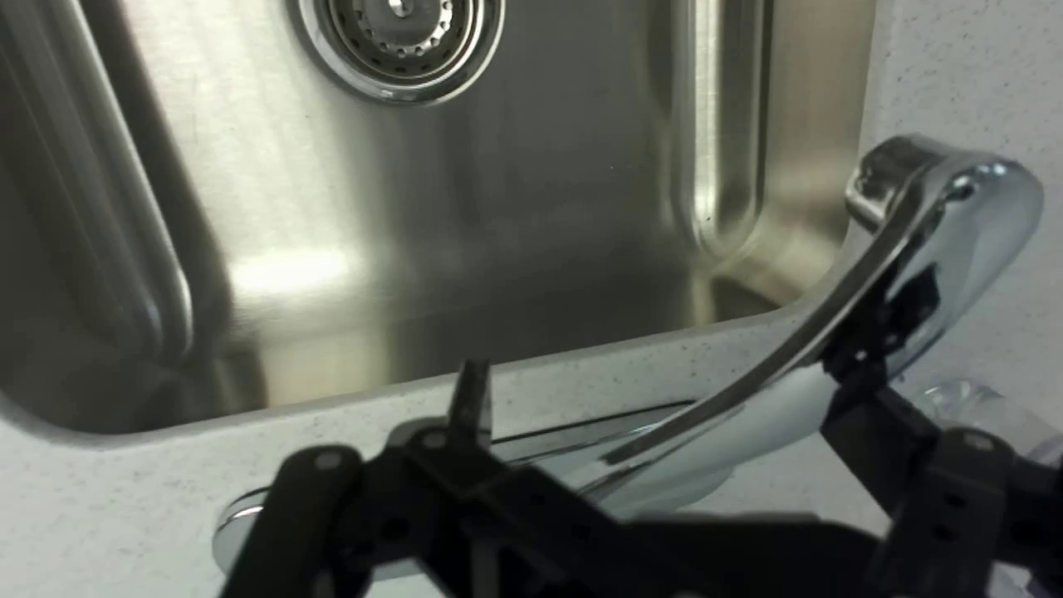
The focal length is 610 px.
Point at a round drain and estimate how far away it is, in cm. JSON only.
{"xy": [408, 48], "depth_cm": 36.8}
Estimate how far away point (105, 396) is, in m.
0.292
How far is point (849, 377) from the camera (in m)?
0.145
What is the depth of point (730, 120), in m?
0.381
